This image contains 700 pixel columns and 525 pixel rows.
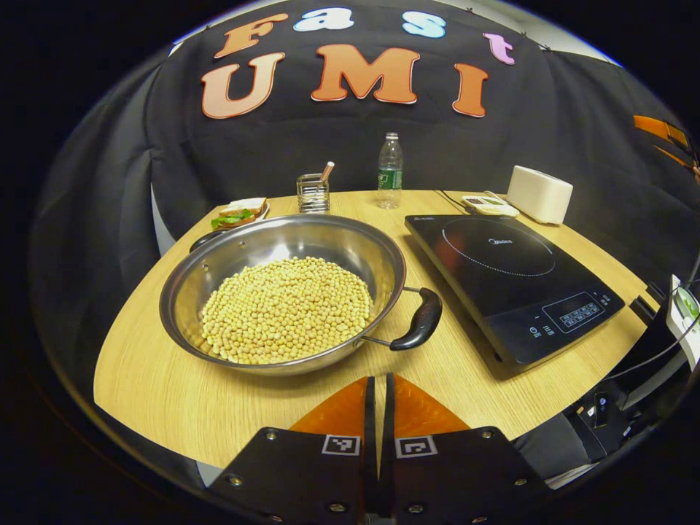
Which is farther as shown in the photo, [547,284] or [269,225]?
[269,225]

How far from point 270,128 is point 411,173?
0.56 m

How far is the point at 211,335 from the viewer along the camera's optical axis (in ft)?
0.72

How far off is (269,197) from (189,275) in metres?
0.66

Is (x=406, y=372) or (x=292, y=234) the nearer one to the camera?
(x=406, y=372)

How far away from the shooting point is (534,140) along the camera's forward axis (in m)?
0.67

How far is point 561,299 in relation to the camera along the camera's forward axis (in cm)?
20.2

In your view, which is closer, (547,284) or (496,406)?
(496,406)

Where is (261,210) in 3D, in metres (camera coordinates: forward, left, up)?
(0.553, 0.228, 0.150)

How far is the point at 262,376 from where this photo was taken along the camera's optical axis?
20.3cm

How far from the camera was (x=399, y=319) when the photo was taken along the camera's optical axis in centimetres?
27.0

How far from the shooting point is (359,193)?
2.447 feet

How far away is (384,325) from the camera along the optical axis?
26.3cm

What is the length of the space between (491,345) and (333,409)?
20.8cm

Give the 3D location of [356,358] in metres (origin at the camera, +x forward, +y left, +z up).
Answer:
(0.225, -0.004, -0.113)

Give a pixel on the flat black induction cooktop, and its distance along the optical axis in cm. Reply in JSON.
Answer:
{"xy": [512, 281], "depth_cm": 24.3}

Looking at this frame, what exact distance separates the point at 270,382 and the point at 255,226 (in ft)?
0.84

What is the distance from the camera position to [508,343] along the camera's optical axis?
0.551 ft
